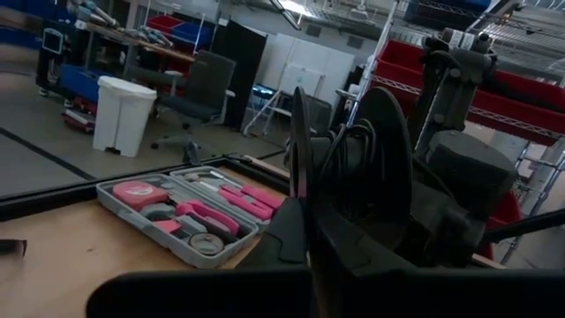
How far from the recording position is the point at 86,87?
2684 millimetres

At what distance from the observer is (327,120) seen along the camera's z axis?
3523mm

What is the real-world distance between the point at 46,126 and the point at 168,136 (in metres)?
1.098

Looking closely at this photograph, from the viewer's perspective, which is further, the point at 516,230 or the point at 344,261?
the point at 516,230

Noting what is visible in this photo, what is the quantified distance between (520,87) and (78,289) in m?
1.959

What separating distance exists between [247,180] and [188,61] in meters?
3.226

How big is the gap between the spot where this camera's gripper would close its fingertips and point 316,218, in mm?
23

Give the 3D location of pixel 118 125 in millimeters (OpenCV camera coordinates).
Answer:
(-1397, -299, 2395)

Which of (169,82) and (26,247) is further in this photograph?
(169,82)

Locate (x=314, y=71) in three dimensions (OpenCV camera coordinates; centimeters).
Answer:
(48.2, -141.4, 452.3)

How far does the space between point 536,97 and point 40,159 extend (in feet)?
9.988

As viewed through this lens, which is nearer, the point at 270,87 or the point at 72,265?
the point at 72,265

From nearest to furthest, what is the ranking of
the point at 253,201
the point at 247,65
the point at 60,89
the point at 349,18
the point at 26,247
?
the point at 26,247 < the point at 253,201 < the point at 60,89 < the point at 247,65 < the point at 349,18

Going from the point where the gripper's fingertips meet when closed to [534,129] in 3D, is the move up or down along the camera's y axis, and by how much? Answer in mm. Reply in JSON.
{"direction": "up", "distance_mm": 183}

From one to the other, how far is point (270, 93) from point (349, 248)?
4.821m

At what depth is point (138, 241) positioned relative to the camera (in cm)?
33.5

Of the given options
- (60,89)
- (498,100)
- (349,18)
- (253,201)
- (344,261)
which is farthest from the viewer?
(349,18)

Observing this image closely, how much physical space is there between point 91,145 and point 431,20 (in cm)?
279.3

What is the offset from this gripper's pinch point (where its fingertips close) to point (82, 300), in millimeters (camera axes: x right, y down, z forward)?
(-182, 100, 131)

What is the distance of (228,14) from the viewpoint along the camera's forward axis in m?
4.965

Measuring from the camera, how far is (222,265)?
343 mm

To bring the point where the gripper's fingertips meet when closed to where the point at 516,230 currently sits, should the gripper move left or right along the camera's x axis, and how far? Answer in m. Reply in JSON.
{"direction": "right", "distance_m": 0.431}

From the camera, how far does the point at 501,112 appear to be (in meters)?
1.490

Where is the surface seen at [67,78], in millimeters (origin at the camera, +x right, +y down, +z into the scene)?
(-2153, -826, 2808)

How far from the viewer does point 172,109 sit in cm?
298.1

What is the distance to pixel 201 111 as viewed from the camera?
2.946 m

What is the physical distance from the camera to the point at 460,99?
33.5 cm
